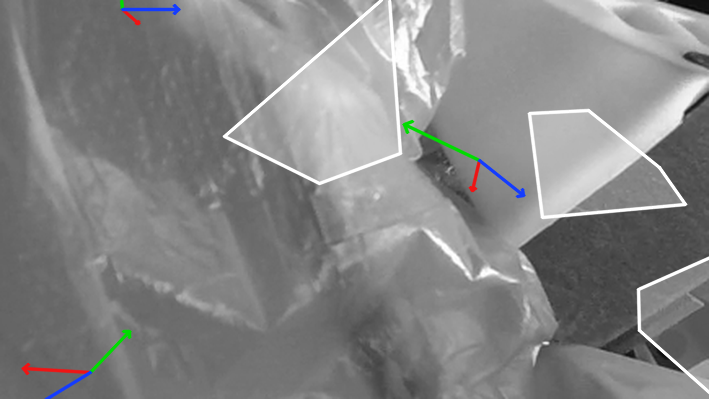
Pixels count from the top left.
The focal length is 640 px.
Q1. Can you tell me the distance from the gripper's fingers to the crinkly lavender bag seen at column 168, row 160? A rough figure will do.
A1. 0.04 m

